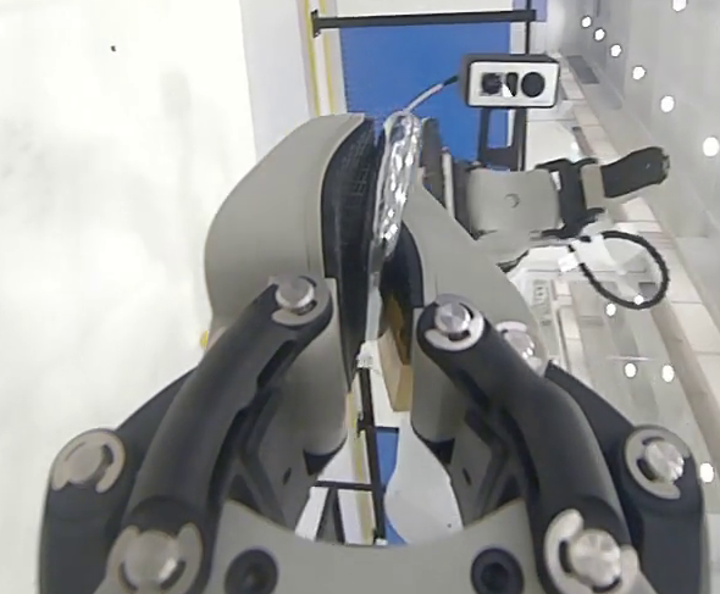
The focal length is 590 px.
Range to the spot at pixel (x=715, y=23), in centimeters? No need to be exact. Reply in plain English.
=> Relative to the camera, the spot at pixel (x=715, y=23) sits at a depth of 554 cm.
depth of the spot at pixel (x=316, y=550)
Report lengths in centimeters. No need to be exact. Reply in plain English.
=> From where the picture was taken, the spot at pixel (x=316, y=550) is about 7 cm away.
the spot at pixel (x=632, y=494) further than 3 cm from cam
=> yes
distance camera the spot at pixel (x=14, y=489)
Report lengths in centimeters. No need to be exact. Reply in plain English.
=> The distance from the camera to the spot at pixel (x=14, y=489) is 35 cm.
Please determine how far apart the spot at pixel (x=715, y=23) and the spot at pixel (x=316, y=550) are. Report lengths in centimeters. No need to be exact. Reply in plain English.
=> As the crow flies, the spot at pixel (x=715, y=23) to the spot at pixel (x=316, y=550) is 726 cm.
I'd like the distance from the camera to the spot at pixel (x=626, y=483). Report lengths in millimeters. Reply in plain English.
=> From the lens, the spot at pixel (x=626, y=483) is about 78 mm away.
